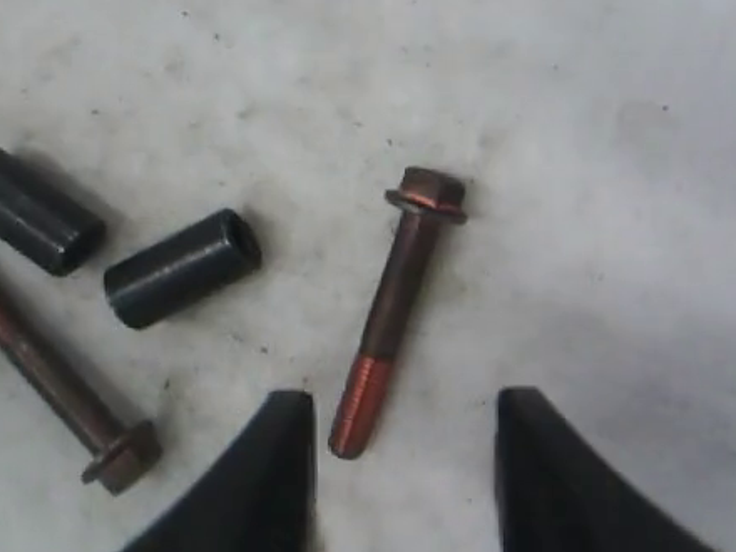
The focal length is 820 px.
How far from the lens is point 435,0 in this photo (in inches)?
7.67

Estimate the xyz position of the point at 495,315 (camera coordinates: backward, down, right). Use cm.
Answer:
(-20.1, 1.0, 3.1)

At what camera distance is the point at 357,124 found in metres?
0.201

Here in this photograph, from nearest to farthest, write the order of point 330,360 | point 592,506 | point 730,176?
point 592,506
point 730,176
point 330,360

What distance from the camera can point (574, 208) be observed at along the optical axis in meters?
0.195

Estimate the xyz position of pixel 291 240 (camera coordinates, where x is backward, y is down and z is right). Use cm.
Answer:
(-20.7, -0.9, -1.9)

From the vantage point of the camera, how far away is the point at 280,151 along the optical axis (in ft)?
0.673

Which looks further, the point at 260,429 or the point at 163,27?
the point at 163,27

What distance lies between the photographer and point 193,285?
0.649 feet

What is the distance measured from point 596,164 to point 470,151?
0.030 meters

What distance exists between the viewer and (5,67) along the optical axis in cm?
21.5

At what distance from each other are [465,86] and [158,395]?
0.366 feet

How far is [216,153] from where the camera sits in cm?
20.8

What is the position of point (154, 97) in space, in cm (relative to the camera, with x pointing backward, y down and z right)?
(-20.9, -4.5, -5.4)

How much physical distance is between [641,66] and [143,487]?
164 mm

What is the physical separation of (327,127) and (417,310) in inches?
2.00

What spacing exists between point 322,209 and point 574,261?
2.50 inches

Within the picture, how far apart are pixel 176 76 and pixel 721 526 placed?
0.173 m

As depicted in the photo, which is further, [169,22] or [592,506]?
[169,22]

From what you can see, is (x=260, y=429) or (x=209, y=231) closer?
(x=260, y=429)

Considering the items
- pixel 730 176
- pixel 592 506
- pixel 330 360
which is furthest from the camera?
pixel 330 360

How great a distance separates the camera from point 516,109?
195 mm

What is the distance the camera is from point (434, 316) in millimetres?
203
